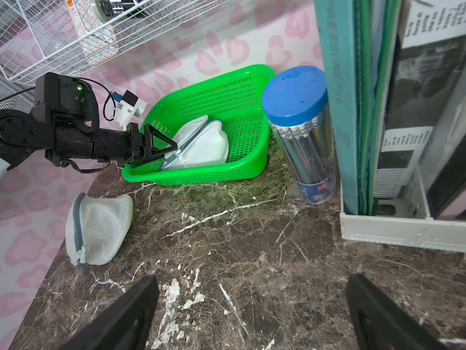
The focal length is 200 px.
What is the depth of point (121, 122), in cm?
40.1
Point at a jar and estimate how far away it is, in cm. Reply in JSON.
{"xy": [302, 136], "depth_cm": 20.8}
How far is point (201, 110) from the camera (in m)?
0.562
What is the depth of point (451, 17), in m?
0.115
